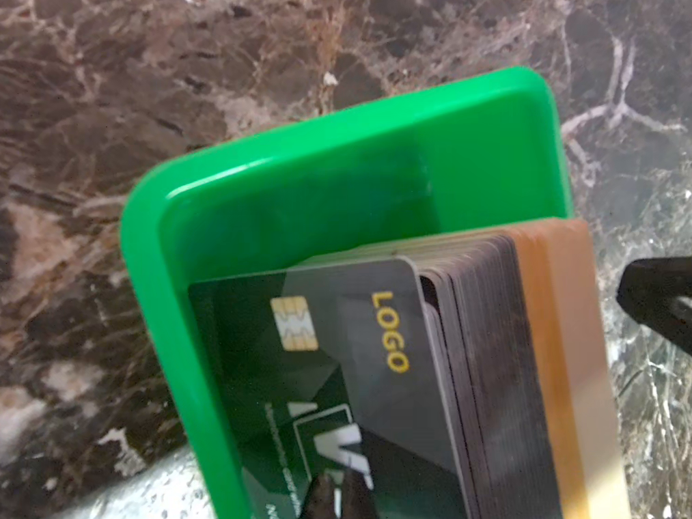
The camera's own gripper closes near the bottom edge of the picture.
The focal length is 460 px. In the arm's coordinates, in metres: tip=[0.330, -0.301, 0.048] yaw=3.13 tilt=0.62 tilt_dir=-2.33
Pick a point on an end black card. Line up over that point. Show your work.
End black card: at (330, 349)
Going straight down, the gripper lands at: (303, 468)
Gap right in the image ~ 0.000 m
Gap up in the image ~ 0.029 m
Image right, in the arm's axes = (cos(yaw), sin(yaw)) = (cos(3.13), sin(3.13)) = (-1.000, 0.012)
Image up, in the arm's axes = (-sin(yaw), cos(yaw)) = (-0.012, -1.000)
Move = gap right * image right + gap up * image up = 0.000 * (-1.000, 0.012) + 0.029 * (-0.012, -1.000) = (0.000, -0.029) m
Goal = tip + move = (0.330, -0.301) + (0.000, -0.029) = (0.330, -0.330) m
Distance to move = sqrt(0.000**2 + (-0.029)**2) = 0.029 m
Lined up before moving (within 0.02 m)? 0.029 >= 0.02, so no
